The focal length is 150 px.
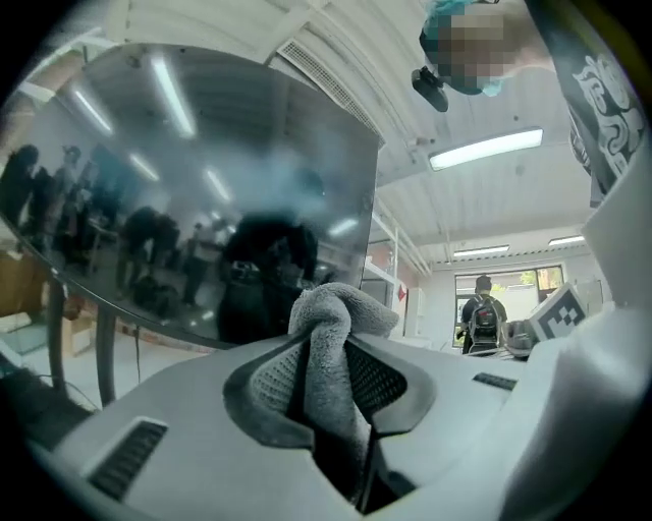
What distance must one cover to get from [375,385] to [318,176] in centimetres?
35.5

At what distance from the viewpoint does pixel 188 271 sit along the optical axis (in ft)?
0.620

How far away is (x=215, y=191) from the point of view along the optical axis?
0.211m

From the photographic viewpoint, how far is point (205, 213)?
0.203 metres

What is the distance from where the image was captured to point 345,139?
37.1cm

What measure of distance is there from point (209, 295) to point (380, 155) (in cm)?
222.6

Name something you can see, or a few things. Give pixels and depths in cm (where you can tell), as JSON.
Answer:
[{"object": "TV screen", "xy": [194, 213]}, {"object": "cloth", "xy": [330, 346], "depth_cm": 9.4}, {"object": "person", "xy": [481, 316]}]

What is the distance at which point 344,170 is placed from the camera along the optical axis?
35.8cm

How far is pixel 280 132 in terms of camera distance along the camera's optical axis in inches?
10.62

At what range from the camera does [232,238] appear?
226mm

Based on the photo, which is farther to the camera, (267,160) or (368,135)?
(368,135)

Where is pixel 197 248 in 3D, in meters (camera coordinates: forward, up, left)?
(0.197, 0.016, 0.199)

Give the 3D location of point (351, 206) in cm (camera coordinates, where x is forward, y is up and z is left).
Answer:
(36.2, 12.9, -6.1)

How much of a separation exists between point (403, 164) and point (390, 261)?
4.491 feet

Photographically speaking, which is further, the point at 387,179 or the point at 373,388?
the point at 387,179

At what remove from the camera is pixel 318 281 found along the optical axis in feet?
0.991

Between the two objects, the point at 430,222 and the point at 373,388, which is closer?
the point at 373,388

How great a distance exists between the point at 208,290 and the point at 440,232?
3916mm
